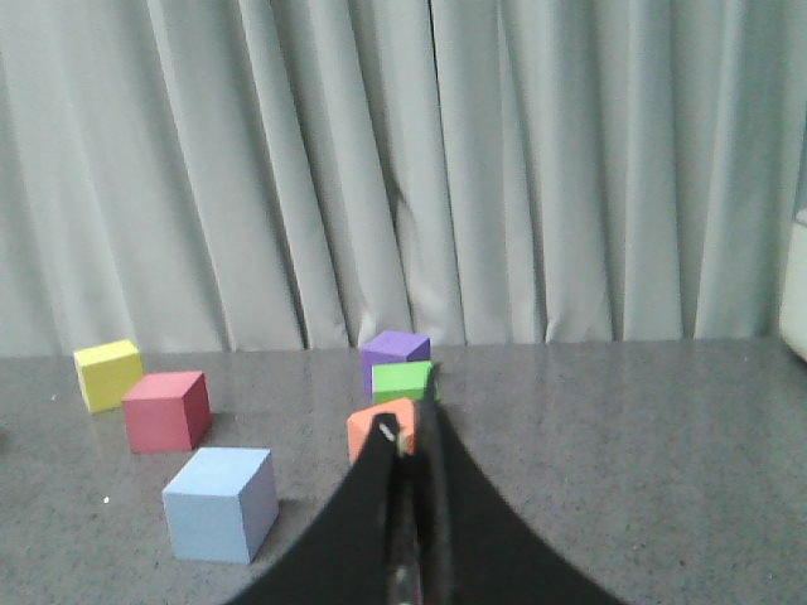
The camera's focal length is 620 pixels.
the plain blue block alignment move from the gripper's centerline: 13.1 cm left; 22.4 cm down
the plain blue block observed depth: 43.9 cm
